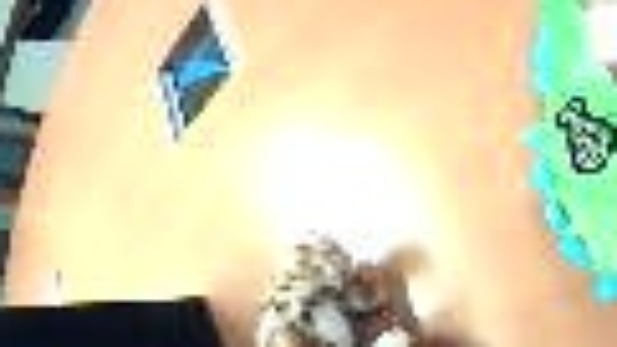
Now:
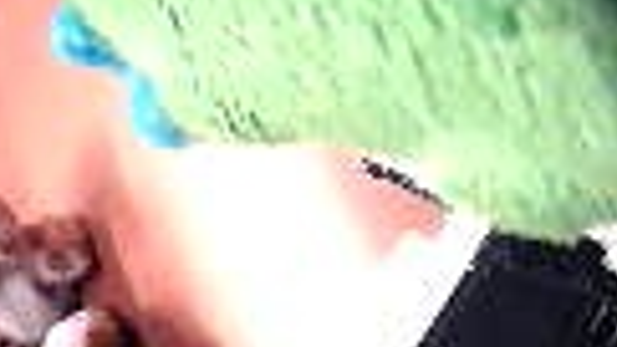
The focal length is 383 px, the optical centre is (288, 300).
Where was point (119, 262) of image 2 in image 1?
[410, 302]
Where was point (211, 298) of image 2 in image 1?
[495, 327]
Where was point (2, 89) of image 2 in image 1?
[274, 157]
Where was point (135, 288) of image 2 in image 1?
[421, 322]
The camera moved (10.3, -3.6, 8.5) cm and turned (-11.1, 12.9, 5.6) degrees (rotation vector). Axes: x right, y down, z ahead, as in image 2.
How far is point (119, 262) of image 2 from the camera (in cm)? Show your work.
Same point in image 1: (410, 302)
Lens distortion: too large to triangulate
Estimated depth ≈ 17.6 cm
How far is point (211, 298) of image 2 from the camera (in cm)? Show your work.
Same point in image 1: (495, 327)
Lens distortion: too large to triangulate
Estimated depth ≈ 15.0 cm
